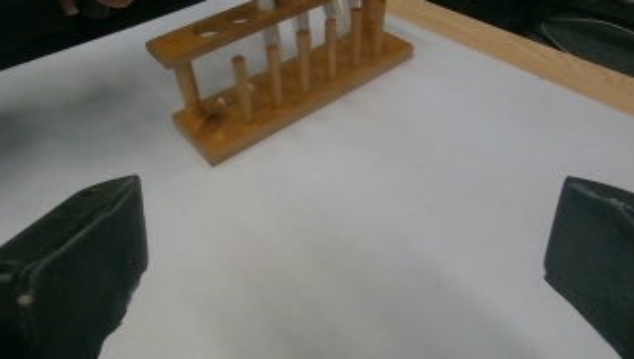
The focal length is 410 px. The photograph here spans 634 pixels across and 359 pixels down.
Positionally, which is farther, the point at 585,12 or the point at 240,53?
the point at 585,12

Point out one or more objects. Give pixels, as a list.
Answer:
- rack [282,84]

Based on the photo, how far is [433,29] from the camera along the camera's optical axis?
1.668 feet

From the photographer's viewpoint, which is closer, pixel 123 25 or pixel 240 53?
pixel 240 53

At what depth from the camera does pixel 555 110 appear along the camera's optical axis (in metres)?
0.36

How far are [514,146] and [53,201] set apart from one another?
1.182ft

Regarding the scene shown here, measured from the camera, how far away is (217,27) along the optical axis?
0.31m

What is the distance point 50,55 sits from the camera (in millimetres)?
463

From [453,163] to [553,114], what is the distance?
0.11 m

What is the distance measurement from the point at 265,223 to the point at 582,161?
9.58 inches

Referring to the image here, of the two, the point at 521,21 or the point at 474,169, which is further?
the point at 521,21

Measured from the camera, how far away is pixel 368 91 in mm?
388

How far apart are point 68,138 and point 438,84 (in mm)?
344

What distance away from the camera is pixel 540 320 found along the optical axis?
0.23 metres

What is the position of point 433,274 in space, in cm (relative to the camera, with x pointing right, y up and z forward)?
(7.1, -5.8, 25.6)

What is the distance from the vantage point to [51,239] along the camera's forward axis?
0.202ft

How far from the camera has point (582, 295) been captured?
0.08 metres

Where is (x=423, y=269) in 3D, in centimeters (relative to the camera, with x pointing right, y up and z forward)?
(6.6, -5.5, 25.9)
